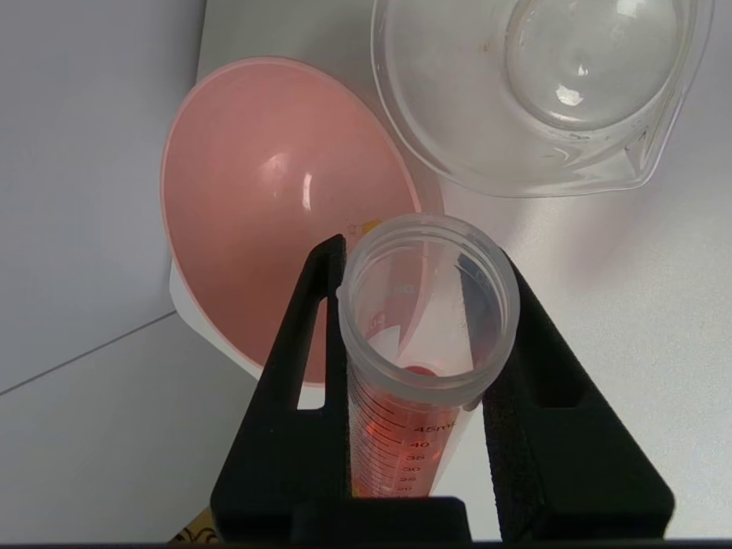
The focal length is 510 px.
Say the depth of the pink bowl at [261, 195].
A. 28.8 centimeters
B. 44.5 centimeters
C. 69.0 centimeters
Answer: A. 28.8 centimeters
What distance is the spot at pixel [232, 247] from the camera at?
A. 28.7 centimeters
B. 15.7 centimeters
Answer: A. 28.7 centimeters
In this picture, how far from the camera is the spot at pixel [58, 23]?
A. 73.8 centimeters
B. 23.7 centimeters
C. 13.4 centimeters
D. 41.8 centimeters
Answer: B. 23.7 centimeters
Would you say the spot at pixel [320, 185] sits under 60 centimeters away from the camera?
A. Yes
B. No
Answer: A. Yes
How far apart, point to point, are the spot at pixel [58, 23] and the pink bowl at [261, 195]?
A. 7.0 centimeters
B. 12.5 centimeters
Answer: B. 12.5 centimeters
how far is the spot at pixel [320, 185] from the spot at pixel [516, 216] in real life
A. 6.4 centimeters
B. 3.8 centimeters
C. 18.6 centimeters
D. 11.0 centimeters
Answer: D. 11.0 centimeters
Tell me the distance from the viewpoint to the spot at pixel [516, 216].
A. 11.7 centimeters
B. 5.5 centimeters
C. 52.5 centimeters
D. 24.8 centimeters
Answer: D. 24.8 centimeters
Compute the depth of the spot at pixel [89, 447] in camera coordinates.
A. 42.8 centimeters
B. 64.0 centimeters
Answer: A. 42.8 centimeters
